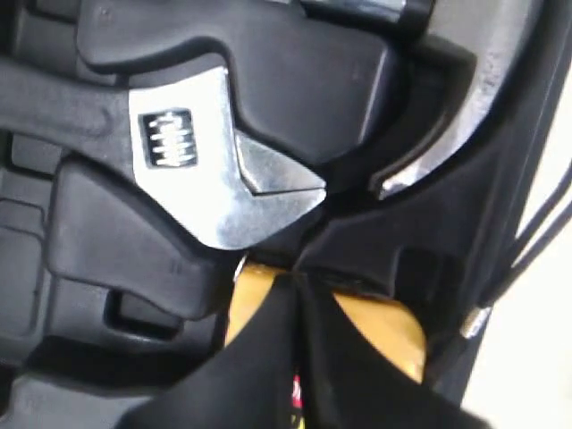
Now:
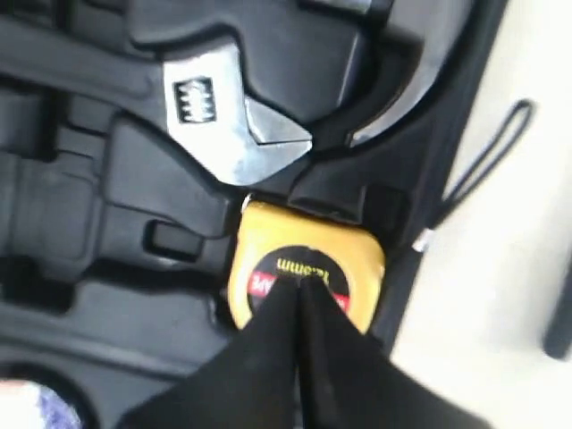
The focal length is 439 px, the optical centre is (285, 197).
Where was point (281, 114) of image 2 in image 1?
[283, 155]
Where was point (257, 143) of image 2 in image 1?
[252, 193]
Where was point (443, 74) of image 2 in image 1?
[503, 101]
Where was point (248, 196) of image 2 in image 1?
[243, 258]
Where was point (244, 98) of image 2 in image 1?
[235, 135]
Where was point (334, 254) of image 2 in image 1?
hidden
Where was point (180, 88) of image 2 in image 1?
[150, 122]
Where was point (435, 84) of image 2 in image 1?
[492, 114]
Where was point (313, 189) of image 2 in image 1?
[327, 252]
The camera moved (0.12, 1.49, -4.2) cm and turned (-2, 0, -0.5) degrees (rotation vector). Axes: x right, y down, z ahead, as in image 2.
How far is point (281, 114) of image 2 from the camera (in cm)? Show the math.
Same point in image 1: (283, 155)
Lens distortion: small
Without the rotation = (283, 155) rotated by (2, 0, 0.5) degrees = (283, 139)
Shift in y = 139 − 114 = 25 px
Pixels from centre = 139 − 197 = -58 px
Depth = (focal length × move down − pixels from centre × move ahead) / shift = (439 × 1.49 − (-58) × (-4.2)) / 25 = (654.11 − 243.6) / 25 = 410.51 / 25 = 16.4 cm
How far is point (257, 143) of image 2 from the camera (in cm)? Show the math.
Same point in image 1: (252, 193)
Lens distortion: small
Without the rotation = (252, 193) rotated by (2, 0, 0.5) degrees = (252, 177)
Shift in y = 177 − 143 = 34 px
Pixels from centre = 177 − 197 = -20 px
Depth = (focal length × move down − pixels from centre × move ahead) / shift = (439 × 1.49 − (-20) × (-4.2)) / 34 = (654.11 − 84) / 34 = 570.11 / 34 = 16.8 cm
